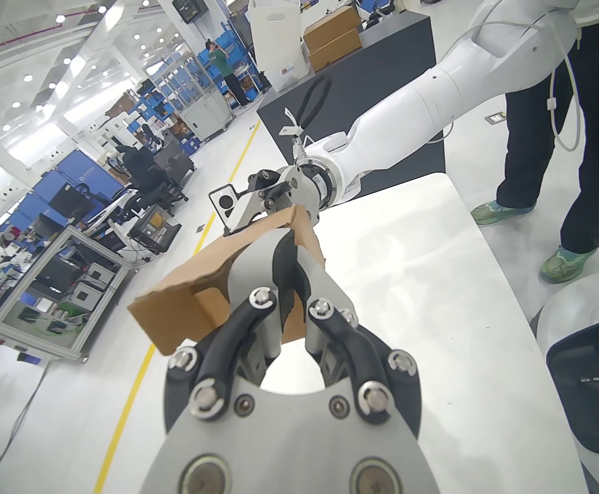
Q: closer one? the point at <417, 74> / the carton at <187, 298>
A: the carton at <187, 298>
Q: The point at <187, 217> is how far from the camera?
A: 311.1 centimeters
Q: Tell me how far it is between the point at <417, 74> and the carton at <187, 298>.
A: 112.6 centimeters
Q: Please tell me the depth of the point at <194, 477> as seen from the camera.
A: 4.9 centimeters
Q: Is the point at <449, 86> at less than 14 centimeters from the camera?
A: no
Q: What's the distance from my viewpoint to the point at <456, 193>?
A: 49.2 centimeters
